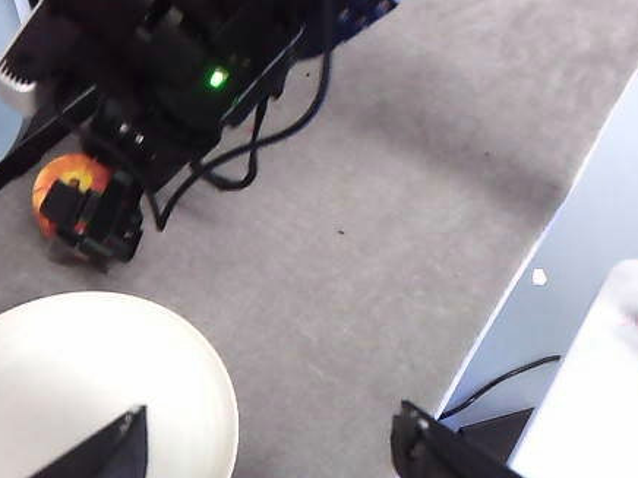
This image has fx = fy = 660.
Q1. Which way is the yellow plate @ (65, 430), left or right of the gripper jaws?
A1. left

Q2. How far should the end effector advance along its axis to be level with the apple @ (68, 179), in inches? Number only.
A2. 13.3

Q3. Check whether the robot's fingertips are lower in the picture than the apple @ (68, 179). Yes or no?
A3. yes

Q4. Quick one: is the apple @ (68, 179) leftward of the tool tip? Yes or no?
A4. yes

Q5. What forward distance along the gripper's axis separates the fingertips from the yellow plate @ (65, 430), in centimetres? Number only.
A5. 25.2

